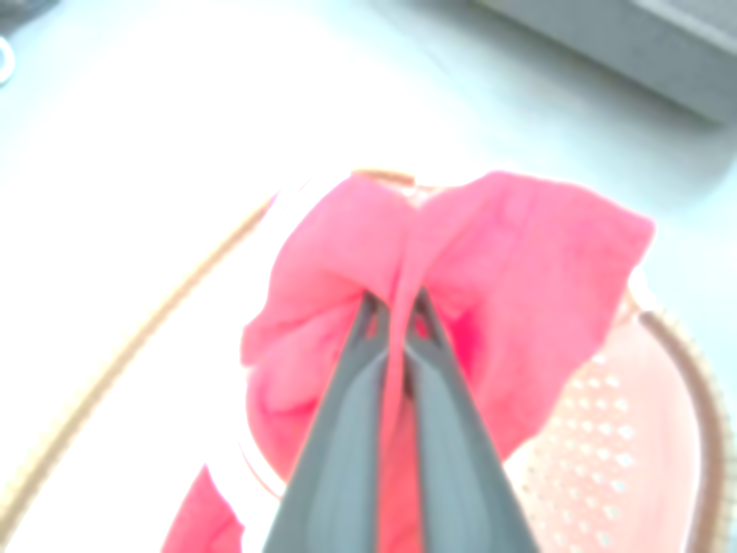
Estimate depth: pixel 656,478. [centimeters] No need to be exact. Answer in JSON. {"value_cm": 14}
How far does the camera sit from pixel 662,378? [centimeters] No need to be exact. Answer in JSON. {"value_cm": 14}
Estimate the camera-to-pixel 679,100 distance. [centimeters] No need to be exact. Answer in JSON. {"value_cm": 28}
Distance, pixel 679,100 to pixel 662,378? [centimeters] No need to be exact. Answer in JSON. {"value_cm": 27}
